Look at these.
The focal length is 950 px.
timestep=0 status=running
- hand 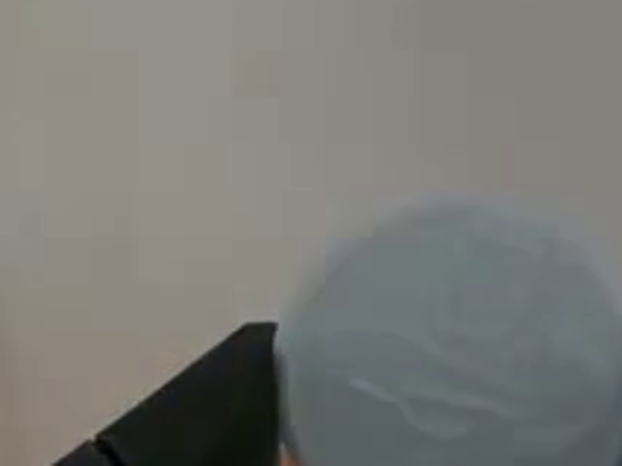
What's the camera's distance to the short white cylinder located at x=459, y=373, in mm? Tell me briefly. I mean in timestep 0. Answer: Roughly 97 mm from the viewpoint.
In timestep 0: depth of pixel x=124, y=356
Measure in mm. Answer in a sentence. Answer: It's roughly 277 mm from the lens.
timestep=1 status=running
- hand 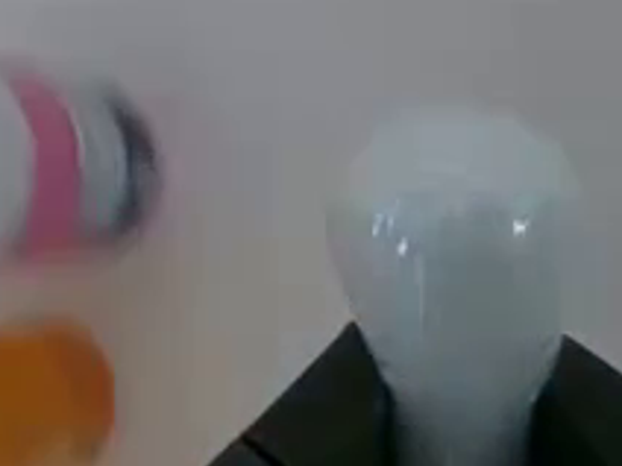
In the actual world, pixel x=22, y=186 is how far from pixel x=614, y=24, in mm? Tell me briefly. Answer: approx 125 mm
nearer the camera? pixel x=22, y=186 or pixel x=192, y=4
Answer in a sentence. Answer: Pixel x=22, y=186 is in front.
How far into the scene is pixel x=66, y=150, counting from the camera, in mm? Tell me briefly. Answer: About 172 mm from the camera.
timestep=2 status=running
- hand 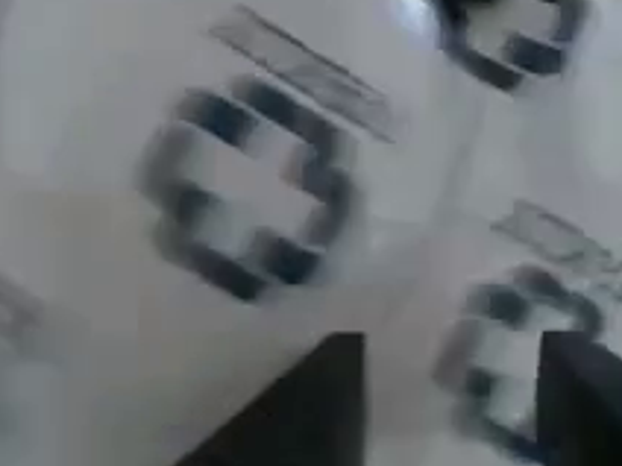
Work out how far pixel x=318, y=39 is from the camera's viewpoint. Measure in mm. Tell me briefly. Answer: 127 mm, roughly.
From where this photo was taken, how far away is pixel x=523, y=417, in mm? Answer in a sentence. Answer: The depth is 131 mm.
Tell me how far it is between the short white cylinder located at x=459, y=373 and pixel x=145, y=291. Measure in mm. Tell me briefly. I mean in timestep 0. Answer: Just about 189 mm.
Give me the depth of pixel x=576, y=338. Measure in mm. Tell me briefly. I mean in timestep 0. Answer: Estimated at 96 mm.
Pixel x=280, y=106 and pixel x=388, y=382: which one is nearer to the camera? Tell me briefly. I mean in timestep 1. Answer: Looks like pixel x=388, y=382.
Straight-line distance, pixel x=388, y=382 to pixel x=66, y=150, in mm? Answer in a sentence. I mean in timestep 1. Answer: My estimate is 102 mm.
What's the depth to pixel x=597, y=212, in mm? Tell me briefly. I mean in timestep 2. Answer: About 132 mm from the camera.
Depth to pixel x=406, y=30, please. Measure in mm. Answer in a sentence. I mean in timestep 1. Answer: Its depth is about 207 mm.
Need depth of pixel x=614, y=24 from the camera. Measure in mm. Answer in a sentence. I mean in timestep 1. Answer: That's 199 mm.
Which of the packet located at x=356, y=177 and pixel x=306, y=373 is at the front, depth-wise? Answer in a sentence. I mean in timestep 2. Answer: Pixel x=306, y=373 is the nearer one.
